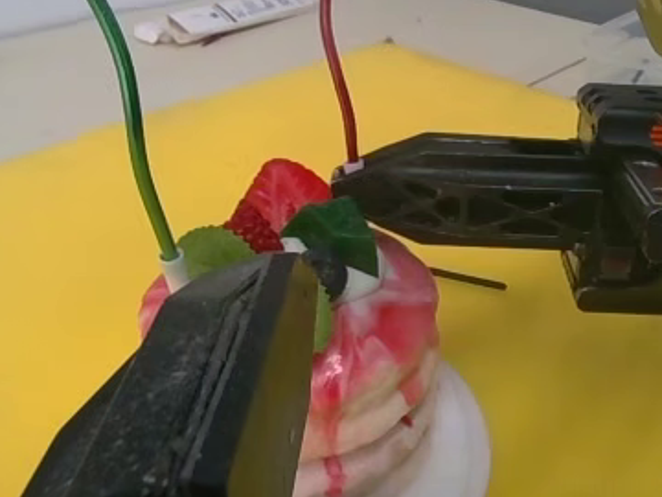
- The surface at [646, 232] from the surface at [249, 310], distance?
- That's roughly 4.6 in.
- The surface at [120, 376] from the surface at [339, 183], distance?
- That's roughly 5.2 in.
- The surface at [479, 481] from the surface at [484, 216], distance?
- That's roughly 3.1 in.
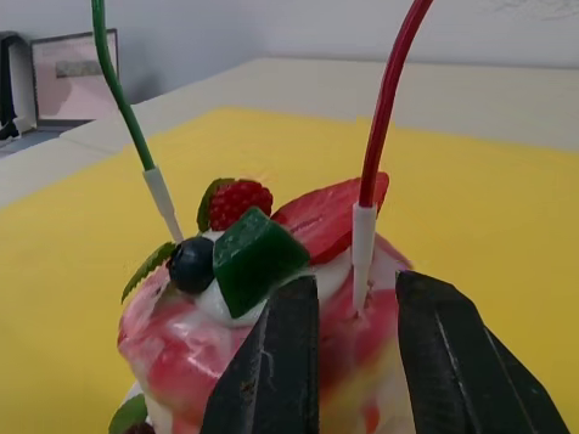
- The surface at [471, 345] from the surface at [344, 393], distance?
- That's roughly 1.8 in.
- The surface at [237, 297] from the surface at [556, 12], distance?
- That's roughly 23.2 in.
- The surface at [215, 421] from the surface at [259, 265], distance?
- That's roughly 2.1 in.
